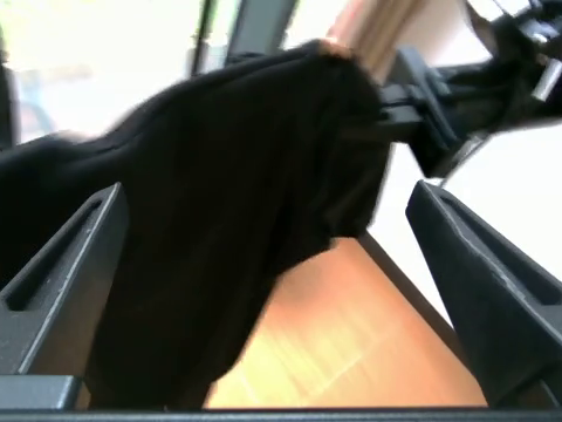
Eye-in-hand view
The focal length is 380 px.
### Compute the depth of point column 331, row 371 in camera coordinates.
Around 144.3 cm.

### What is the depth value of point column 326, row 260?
Around 177.2 cm.

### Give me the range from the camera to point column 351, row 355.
Around 151.1 cm.

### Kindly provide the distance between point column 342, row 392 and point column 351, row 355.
Around 15.2 cm.

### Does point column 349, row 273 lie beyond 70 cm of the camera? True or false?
True.

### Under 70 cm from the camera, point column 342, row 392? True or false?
False.

